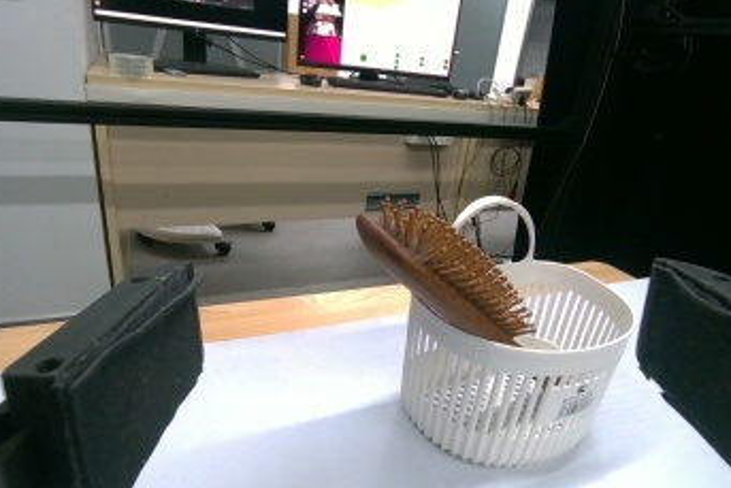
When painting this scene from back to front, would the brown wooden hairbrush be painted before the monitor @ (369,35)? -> no
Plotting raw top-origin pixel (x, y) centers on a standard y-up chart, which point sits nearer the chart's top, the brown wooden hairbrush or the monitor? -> the brown wooden hairbrush
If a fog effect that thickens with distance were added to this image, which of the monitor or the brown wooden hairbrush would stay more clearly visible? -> the brown wooden hairbrush
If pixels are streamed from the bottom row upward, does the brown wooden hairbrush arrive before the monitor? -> yes
